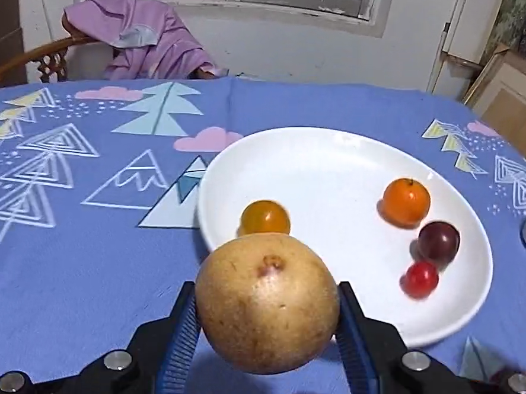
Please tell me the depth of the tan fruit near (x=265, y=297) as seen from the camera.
Maybe 9.6 centimeters.
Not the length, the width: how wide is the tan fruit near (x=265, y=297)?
The tan fruit near (x=265, y=297): about 4.2 centimeters.
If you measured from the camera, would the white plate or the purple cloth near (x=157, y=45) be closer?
That's the white plate.
